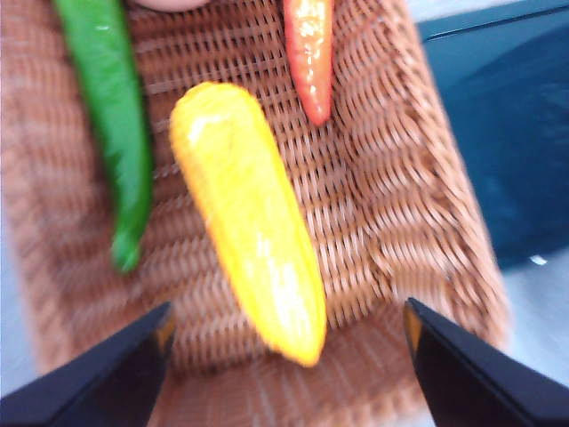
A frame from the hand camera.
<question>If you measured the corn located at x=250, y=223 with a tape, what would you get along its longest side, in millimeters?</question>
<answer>145 millimeters.</answer>
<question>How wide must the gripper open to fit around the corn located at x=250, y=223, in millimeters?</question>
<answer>45 millimeters.</answer>
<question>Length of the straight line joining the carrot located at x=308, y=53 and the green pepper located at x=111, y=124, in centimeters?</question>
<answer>11 centimeters.</answer>
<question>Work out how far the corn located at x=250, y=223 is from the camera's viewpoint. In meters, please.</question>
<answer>0.19 meters.</answer>
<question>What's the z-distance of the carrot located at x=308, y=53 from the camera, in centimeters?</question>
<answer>22 centimeters.</answer>
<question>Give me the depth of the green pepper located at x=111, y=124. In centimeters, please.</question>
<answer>21 centimeters.</answer>
